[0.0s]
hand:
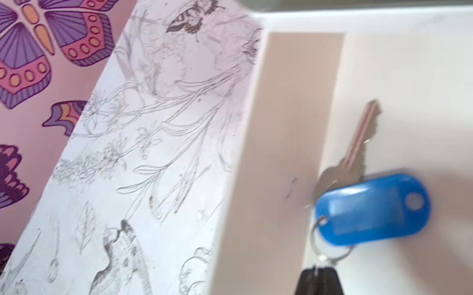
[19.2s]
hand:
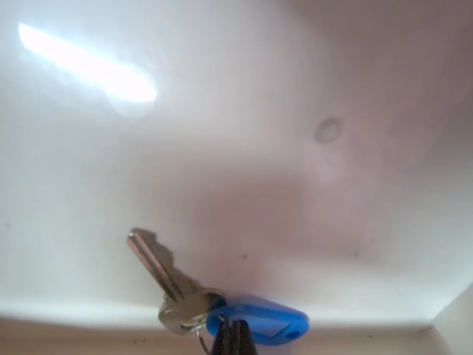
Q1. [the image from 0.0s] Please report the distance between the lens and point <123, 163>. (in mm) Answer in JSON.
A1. {"value_mm": 393}

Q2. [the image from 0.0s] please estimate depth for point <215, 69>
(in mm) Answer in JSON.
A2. {"value_mm": 335}

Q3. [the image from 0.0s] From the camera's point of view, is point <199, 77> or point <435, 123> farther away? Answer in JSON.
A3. {"value": "point <199, 77>"}

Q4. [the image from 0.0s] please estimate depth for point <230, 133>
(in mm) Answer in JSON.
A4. {"value_mm": 299}

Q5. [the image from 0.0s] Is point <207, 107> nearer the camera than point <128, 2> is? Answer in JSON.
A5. {"value": true}

